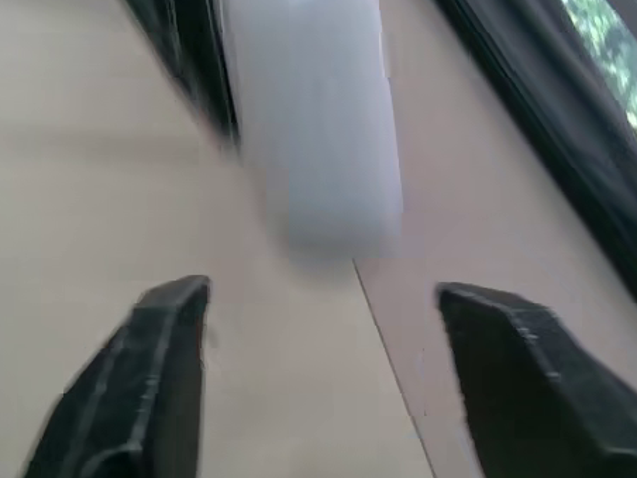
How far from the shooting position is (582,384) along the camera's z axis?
0.067 metres

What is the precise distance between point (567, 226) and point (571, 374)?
36.1 centimetres

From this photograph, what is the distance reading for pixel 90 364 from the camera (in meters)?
0.067

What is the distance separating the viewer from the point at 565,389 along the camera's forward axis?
66 millimetres

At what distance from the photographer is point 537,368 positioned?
2.74 inches

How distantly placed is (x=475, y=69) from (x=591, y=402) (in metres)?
0.390

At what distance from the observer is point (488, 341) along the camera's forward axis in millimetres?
83

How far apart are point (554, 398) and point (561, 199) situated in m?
0.378

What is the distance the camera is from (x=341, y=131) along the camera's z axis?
84mm

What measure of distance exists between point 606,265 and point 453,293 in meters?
0.364

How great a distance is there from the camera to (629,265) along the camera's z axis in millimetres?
404

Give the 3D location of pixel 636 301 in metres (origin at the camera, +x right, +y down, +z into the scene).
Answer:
(0.237, 0.046, 0.413)

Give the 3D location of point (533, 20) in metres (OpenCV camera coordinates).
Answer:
(0.171, -0.173, 0.438)

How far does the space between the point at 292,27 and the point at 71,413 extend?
61 mm

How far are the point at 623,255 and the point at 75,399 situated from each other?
42.1cm

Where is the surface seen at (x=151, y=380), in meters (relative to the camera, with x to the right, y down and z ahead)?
(-0.020, 0.017, 0.065)

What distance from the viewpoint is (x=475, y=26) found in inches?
16.28

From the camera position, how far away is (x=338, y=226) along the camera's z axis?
0.086 metres
